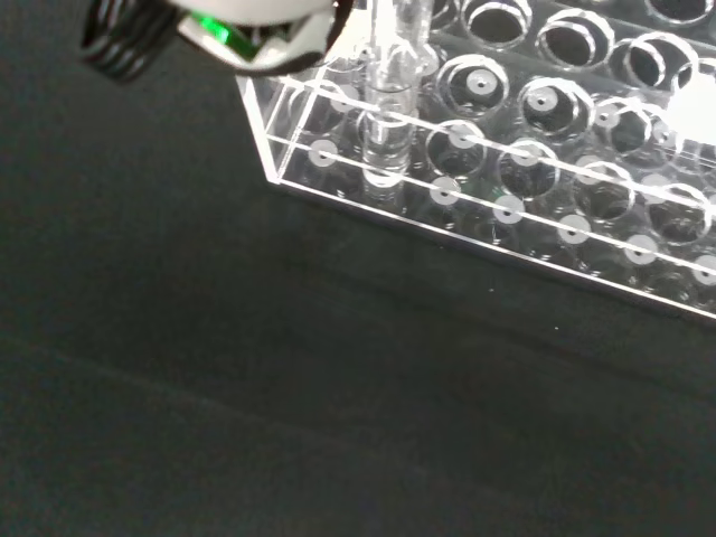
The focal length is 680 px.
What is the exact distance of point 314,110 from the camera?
0.260 meters

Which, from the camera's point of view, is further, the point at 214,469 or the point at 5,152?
the point at 5,152

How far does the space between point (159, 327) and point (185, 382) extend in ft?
0.072

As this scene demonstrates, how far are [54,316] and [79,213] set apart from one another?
0.129 feet

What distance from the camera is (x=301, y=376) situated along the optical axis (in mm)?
235

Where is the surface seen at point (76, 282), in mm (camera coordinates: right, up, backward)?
(-101, -5, -245)

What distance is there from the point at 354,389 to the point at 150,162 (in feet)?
0.380

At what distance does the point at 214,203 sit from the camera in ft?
0.838

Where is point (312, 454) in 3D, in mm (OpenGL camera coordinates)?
(-16, -61, -227)

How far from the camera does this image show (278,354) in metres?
0.237

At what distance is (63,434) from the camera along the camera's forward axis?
0.750 ft

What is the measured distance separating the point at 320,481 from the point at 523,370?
7.8 cm

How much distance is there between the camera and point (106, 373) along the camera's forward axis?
0.235 metres

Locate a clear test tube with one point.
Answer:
(388, 111)

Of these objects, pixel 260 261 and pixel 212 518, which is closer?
pixel 212 518

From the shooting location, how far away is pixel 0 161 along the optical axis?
0.855 ft

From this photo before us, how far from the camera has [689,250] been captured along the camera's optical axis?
24.3 centimetres

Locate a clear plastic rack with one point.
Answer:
(536, 167)

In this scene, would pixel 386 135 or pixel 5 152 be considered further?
pixel 5 152
